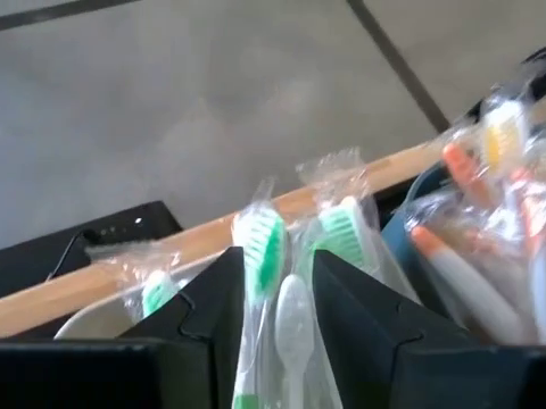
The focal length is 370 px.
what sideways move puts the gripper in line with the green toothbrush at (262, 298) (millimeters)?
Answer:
left 4mm
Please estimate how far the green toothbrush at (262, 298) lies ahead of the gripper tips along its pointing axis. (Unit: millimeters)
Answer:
roughly 17mm
